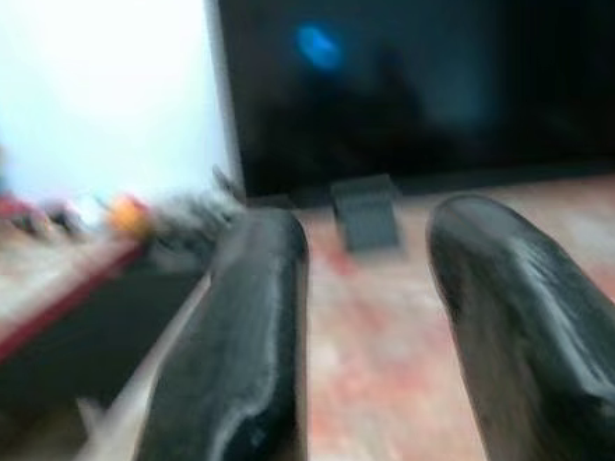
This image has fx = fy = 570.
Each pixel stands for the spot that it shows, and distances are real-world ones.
[request] how far away is the spot at pixel (389, 458) from the spot at pixel (301, 239)
Reply in plain English.
[reply] The straight-line distance between the spot at pixel (301, 239) and the spot at pixel (389, 458) is 26.1 cm.
[request] Tell me the distance from the viewpoint to the spot at pixel (301, 239). Reply in plain English.
[reply] The spot at pixel (301, 239) has a depth from the camera of 9.1 cm.
[request] please estimate depth for the spot at pixel (389, 458)
Reply in plain English.
[reply] The spot at pixel (389, 458) appears at a camera distance of 31.3 cm.
[request] What is the distance between the camera and the spot at pixel (540, 296)? Reply in plain English.
[reply] The spot at pixel (540, 296) sits 6.6 cm from the camera.
[request] How much more distant from the viewpoint is the spot at pixel (10, 348) than the spot at pixel (104, 435)? Reply in plain English.
[reply] Behind the spot at pixel (104, 435), at a greater camera distance, sits the spot at pixel (10, 348), by 22.8 cm.
[request] Answer this for the image: the spot at pixel (431, 412) closer to the camera than the spot at pixel (327, 372)?
[reply] yep
[request] So how far is the spot at pixel (431, 412) from the spot at pixel (10, 348)? Reply in plain English.
[reply] In the real scene, the spot at pixel (431, 412) and the spot at pixel (10, 348) are separated by 46.9 cm, point to point.
